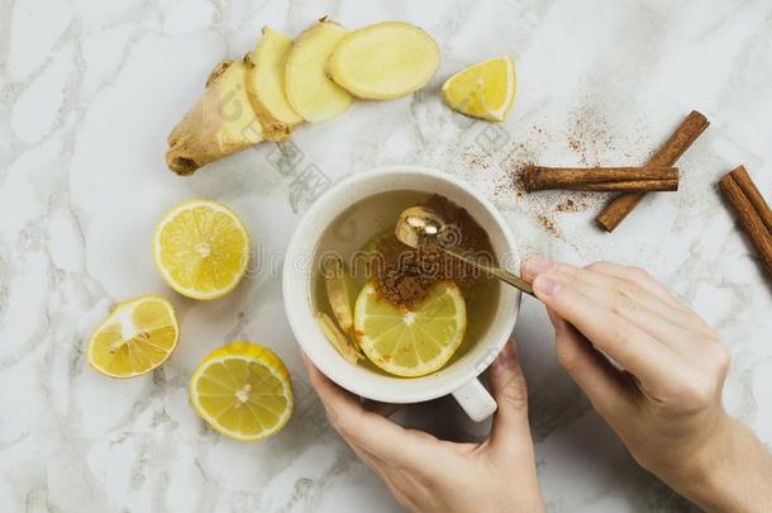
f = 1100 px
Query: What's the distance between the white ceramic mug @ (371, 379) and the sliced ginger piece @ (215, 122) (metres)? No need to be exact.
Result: roughly 0.16 metres
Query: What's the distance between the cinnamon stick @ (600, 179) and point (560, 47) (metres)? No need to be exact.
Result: roughly 0.08 metres
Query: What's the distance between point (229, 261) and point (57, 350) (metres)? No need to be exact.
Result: roughly 0.11 metres
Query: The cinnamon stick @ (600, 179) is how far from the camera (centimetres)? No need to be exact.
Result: Approximately 58 centimetres.
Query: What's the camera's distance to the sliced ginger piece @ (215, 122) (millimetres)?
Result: 575 millimetres, roughly.
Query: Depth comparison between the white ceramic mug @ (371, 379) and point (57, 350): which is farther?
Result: Point (57, 350).
